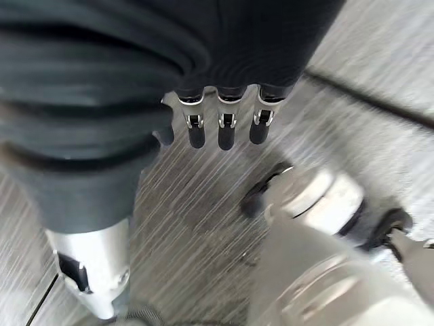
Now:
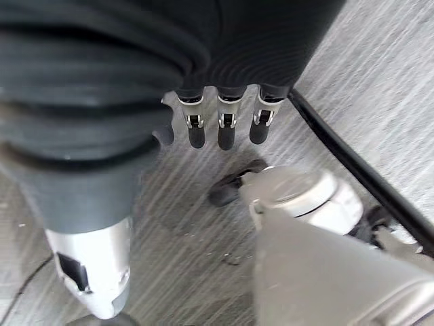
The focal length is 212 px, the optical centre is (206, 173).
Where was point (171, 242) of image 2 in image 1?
[191, 239]
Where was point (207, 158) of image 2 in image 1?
[233, 159]
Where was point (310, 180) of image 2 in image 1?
moved
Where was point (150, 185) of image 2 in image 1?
[175, 182]
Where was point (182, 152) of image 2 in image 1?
[209, 152]
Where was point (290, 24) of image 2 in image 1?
on the gripper
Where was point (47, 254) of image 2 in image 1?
hidden
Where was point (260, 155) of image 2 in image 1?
[284, 158]
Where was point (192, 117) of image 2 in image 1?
on the gripper
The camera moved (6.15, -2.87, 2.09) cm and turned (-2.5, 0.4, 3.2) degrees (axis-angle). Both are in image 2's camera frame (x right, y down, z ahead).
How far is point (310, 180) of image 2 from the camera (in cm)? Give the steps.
Same point in image 1: it moved, so can't triangulate
Estimated depth ~ 25.3 cm
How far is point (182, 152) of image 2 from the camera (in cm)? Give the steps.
Same point in image 1: (209, 152)
Lens distortion: small
Corrected for the turn = (209, 152) rotated by (2.5, -0.4, -3.2) degrees = (206, 143)
Shift in x = 206 - 182 = 24 px
Pixels from centre = 206 - 206 = 0 px
Depth = (focal length * move right - pixels from centre * move ahead) / shift = (212 * 6.15 - 0 * 2.09) / 24 = (1303.8 - 0) / 24 = 1303.8 / 24 = 54.3 cm
